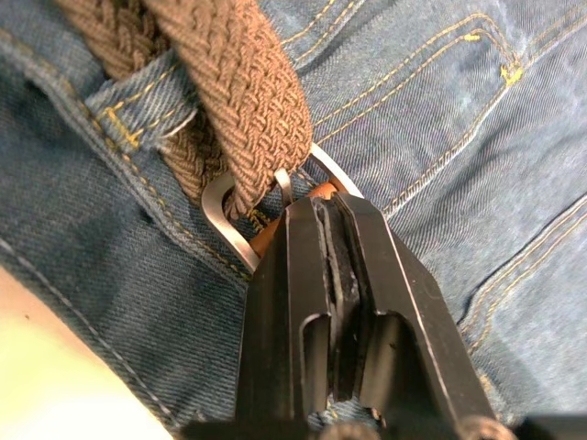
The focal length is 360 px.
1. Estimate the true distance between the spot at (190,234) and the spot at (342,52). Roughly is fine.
Close to 9 centimetres.
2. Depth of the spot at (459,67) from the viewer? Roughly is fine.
Close to 16 centimetres.
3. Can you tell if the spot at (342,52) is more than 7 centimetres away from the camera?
Yes
